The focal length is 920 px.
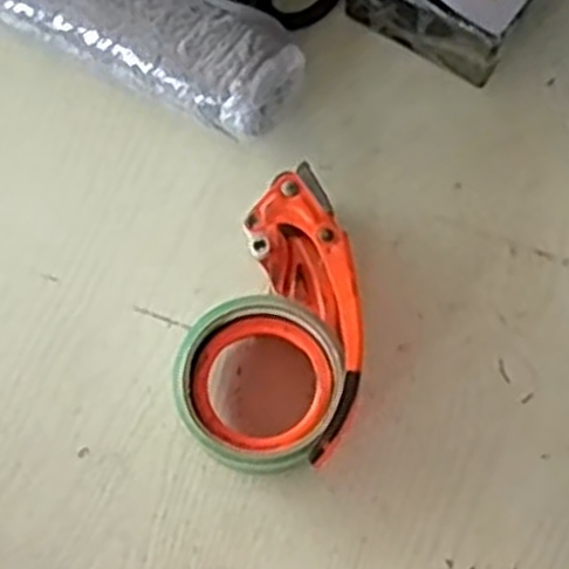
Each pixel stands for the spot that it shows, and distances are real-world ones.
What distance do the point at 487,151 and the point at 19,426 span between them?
317 mm

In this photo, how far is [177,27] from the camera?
50.3 centimetres

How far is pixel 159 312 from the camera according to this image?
52.9 centimetres

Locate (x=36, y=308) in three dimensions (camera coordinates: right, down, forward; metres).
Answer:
(-0.145, 0.014, 0.532)

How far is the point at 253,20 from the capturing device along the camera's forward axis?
1.675 feet

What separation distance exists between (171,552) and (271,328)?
134 mm

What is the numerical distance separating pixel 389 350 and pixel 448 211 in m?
0.091

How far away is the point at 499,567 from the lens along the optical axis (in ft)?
1.595

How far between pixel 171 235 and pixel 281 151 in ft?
0.271

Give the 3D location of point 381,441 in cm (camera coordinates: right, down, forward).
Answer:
(5.3, 8.7, 50.8)

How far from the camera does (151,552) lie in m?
0.494

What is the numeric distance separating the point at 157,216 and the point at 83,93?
3.65 inches

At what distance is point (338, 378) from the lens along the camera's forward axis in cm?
46.7

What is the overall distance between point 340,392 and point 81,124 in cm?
23.8

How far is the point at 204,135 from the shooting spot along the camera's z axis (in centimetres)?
55.4

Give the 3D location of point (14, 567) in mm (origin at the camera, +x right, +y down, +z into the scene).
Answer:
(-147, 154, 493)

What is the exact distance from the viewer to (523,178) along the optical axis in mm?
546

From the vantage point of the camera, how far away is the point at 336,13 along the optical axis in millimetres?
577
